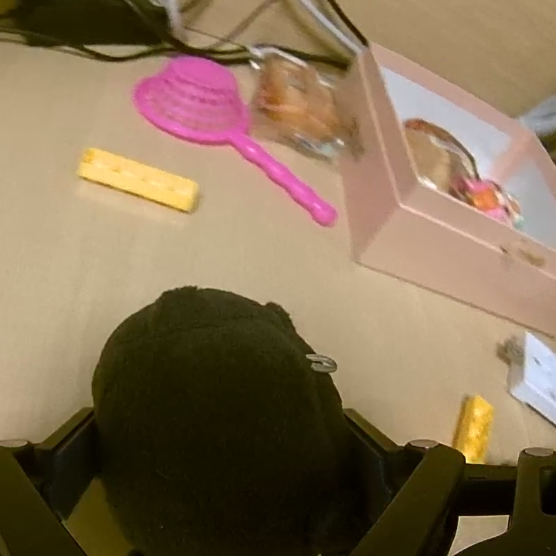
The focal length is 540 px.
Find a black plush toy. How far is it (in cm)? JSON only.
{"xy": [224, 444], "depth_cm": 11.1}
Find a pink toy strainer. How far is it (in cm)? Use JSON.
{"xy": [192, 100], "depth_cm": 32.1}
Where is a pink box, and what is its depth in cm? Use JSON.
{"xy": [541, 275], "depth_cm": 30.0}
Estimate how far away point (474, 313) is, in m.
0.332
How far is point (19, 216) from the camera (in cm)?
24.7
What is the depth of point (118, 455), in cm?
11.7
